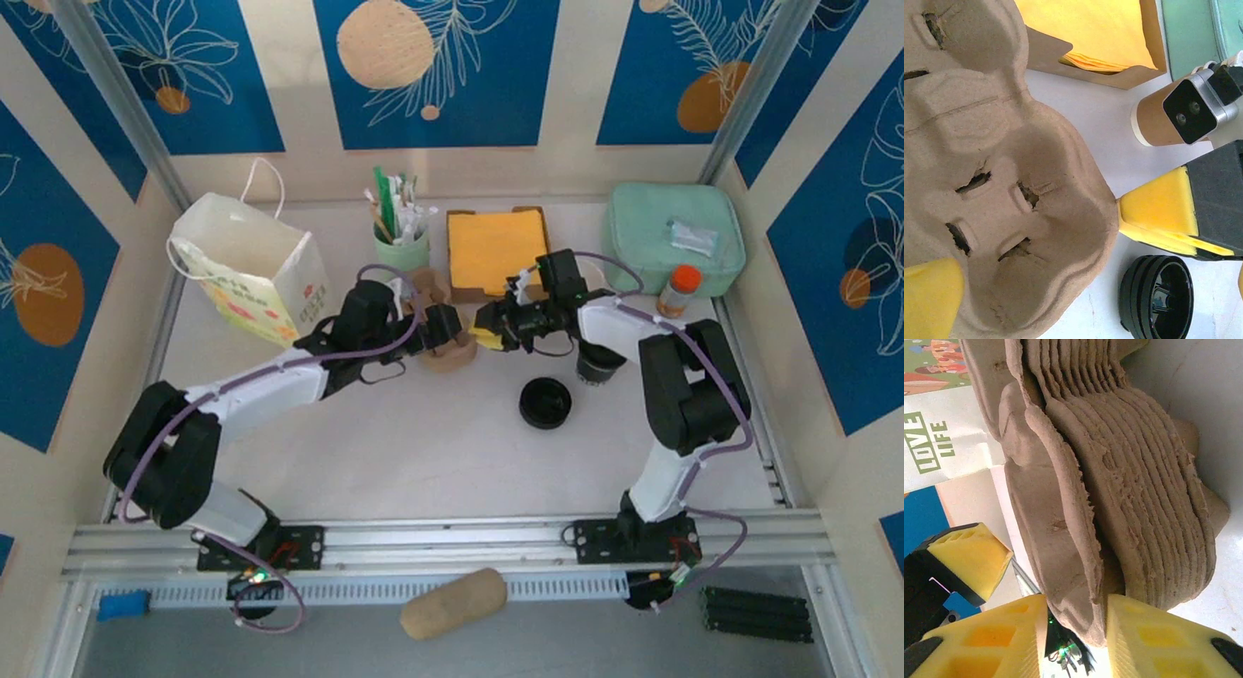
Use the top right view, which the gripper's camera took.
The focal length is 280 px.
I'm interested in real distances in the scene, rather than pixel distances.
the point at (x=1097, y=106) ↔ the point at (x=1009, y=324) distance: 24.1 centimetres
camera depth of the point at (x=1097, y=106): 31.2 centimetres
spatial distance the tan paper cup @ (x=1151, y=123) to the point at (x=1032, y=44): 17.3 centimetres
